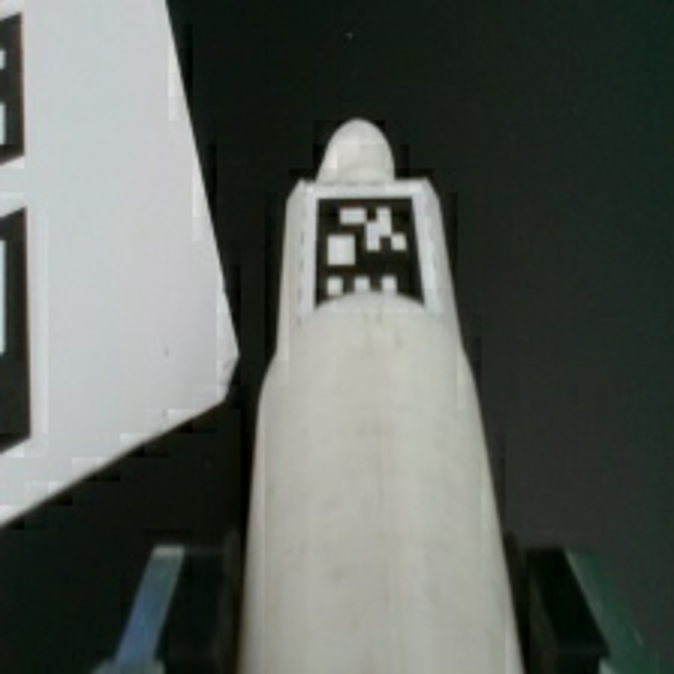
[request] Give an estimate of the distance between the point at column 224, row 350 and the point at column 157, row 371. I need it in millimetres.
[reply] That's roughly 17 millimetres.
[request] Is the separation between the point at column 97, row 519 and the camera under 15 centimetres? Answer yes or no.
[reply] yes
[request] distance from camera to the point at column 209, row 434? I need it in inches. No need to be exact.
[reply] About 5 inches.
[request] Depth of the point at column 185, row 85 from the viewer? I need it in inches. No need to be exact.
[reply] Roughly 6 inches from the viewpoint.
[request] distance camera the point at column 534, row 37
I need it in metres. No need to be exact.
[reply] Looks like 0.18 metres.
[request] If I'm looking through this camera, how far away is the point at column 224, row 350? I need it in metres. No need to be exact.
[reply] The point at column 224, row 350 sits about 0.13 metres away.
